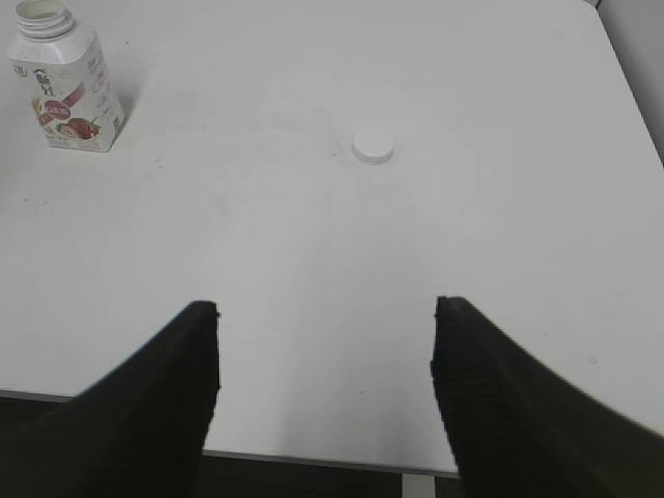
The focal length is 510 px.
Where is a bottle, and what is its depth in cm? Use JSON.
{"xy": [54, 52], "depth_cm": 38.4}
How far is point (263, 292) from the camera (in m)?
0.387
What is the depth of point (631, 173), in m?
0.490
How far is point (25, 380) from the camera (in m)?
0.337
